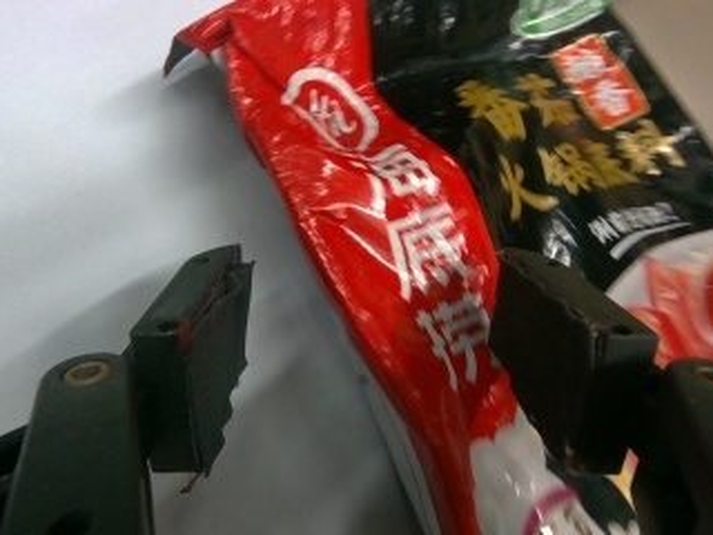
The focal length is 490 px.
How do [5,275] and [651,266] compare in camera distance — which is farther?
[651,266]

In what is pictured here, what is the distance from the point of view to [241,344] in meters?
0.089

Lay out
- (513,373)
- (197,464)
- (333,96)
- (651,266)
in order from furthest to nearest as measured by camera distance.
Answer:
(651,266)
(333,96)
(513,373)
(197,464)

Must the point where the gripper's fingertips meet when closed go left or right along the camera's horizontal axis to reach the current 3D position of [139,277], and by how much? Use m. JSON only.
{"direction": "left", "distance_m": 0.054}

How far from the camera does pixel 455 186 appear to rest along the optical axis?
10.9 centimetres

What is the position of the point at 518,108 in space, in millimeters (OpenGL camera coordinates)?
(44, 44, -135)

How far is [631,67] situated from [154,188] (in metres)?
0.152

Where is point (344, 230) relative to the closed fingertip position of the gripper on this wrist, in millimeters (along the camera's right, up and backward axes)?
(-5, 15, 17)

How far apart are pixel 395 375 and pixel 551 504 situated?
0.122 feet

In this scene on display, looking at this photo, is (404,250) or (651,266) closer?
(404,250)

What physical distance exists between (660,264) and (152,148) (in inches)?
5.49

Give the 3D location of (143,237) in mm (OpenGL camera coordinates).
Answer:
(-52, 7, -115)

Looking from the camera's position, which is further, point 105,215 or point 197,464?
point 105,215

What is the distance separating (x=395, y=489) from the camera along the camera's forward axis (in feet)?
0.373

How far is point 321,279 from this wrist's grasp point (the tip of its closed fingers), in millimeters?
21

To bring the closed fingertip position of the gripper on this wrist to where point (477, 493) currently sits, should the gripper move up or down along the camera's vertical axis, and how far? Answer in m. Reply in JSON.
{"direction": "down", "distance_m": 0.033}

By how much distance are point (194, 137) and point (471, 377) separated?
0.307ft

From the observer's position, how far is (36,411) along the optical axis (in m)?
0.054

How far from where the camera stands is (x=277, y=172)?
0.326 feet

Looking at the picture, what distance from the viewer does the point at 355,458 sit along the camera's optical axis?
0.371ft

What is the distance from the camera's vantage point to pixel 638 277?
12.6cm

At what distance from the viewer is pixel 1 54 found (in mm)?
120

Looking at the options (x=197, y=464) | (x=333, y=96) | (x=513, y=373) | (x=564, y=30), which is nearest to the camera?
(x=197, y=464)

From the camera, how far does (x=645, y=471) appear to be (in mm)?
67

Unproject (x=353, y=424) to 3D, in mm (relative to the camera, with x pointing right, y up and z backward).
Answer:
(-1, -38, -116)

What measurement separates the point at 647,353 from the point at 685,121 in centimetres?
12.6

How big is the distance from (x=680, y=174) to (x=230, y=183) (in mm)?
133
